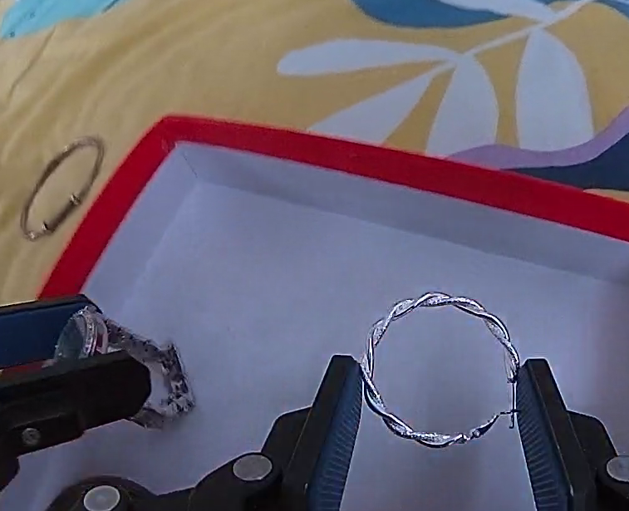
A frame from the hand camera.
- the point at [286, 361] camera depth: 17.1 centimeters.
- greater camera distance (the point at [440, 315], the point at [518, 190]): The point at [440, 315].
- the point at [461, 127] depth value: 19.7 centimeters.
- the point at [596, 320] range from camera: 14.0 centimeters.
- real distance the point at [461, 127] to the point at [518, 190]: 6.7 centimeters.
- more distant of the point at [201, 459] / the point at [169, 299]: The point at [169, 299].
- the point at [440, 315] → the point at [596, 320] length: 5.0 centimeters.
